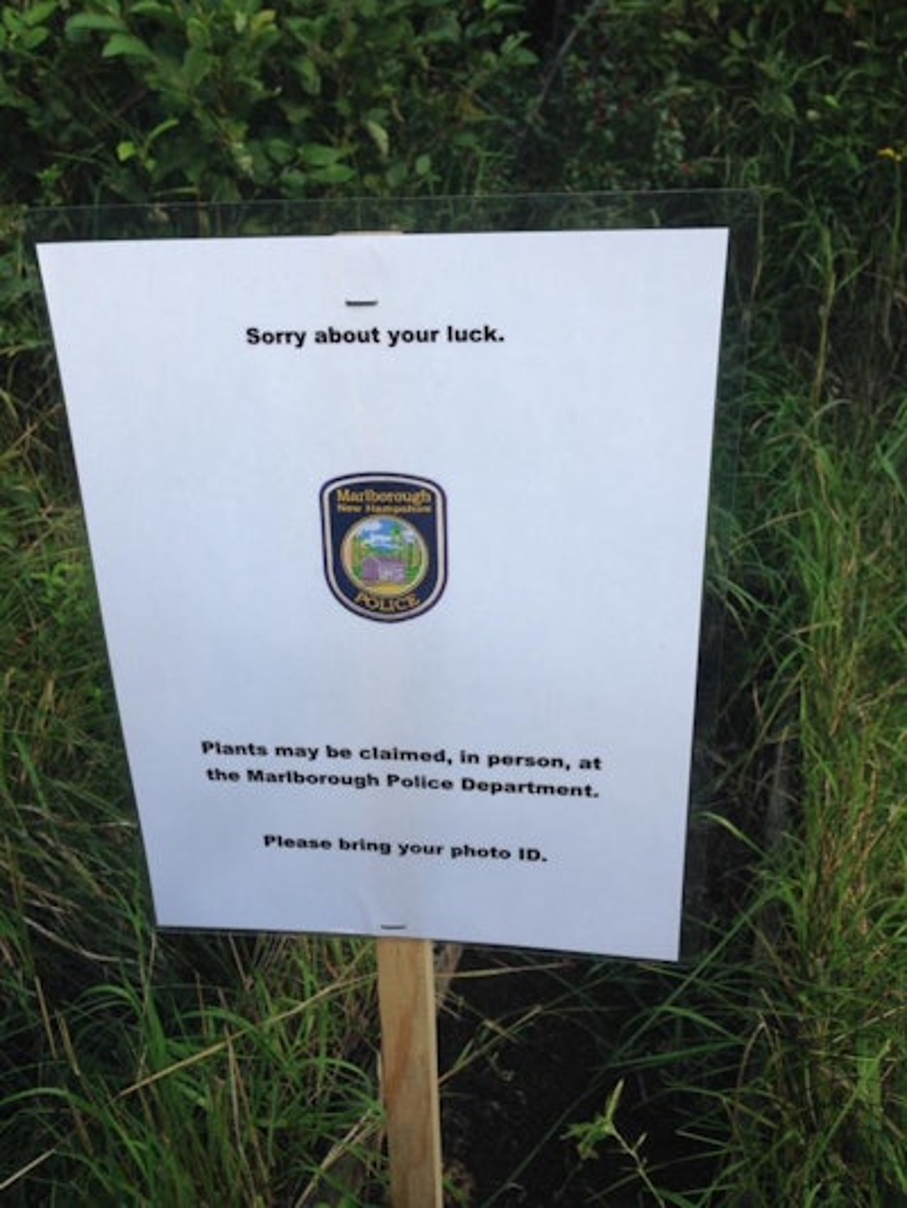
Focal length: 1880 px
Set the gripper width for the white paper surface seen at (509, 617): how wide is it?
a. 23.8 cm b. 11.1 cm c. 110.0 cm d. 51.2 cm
a.

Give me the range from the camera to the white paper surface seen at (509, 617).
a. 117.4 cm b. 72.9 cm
b.

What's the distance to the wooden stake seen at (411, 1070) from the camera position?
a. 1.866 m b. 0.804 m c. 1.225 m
b.

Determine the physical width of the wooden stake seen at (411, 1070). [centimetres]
2.3 cm

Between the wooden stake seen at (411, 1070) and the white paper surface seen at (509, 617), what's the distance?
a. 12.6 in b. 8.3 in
b.

